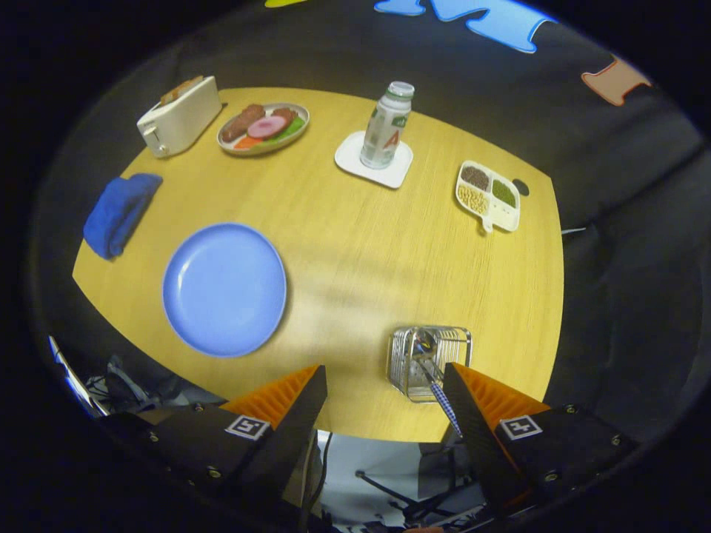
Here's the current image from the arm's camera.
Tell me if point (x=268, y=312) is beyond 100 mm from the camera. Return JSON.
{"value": true}
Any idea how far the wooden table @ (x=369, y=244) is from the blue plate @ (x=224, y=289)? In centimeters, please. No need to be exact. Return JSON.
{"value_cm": 24}
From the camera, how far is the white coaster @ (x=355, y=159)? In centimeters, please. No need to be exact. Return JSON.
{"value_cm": 42}
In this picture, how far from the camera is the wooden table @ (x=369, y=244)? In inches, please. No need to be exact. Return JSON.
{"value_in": 15}
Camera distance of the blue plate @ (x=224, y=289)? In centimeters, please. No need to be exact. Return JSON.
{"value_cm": 32}
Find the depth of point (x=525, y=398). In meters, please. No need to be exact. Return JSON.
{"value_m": 0.07}
